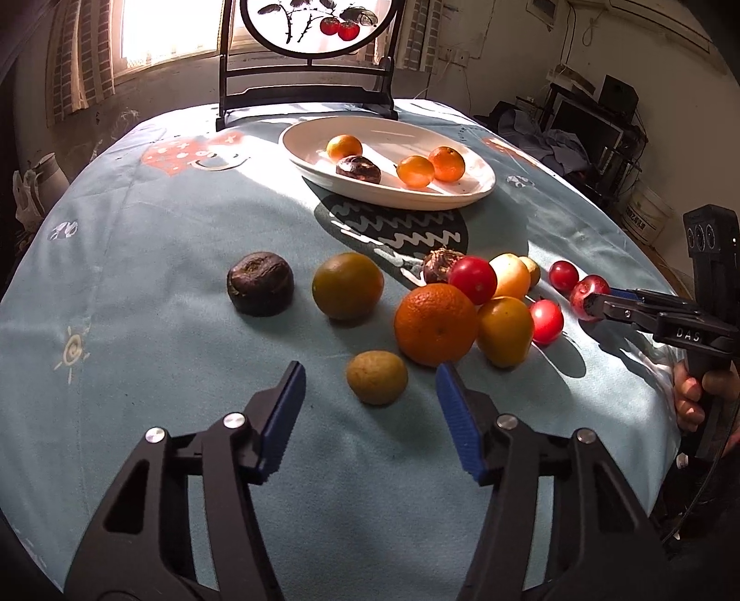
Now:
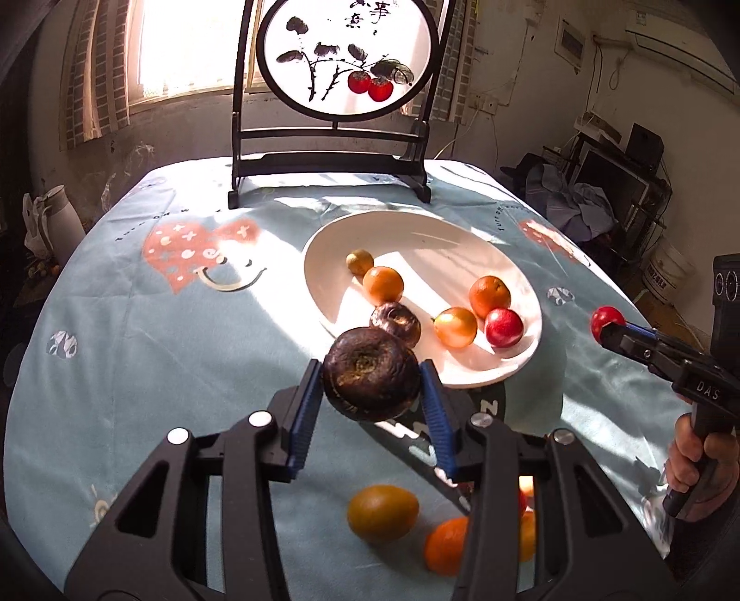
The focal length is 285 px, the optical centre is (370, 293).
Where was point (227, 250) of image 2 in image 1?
[217, 150]
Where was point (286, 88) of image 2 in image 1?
[266, 35]
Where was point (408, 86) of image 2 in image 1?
[373, 27]
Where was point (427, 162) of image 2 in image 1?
[398, 100]
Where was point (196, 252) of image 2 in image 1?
[189, 153]
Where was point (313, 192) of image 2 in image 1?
[291, 116]
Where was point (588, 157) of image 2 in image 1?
[561, 107]
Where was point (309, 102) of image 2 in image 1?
[286, 44]
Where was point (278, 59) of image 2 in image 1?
[259, 11]
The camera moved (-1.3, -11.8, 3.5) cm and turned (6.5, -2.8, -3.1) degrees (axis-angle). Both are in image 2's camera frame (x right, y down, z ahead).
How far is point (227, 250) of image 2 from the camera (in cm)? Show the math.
Same point in image 1: (217, 150)
Lens distortion: too large to triangulate
Depth by eye ≈ 30.5 cm
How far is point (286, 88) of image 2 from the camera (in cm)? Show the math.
Same point in image 1: (266, 35)
Lens distortion: too large to triangulate
Depth by eye ≈ 37.5 cm
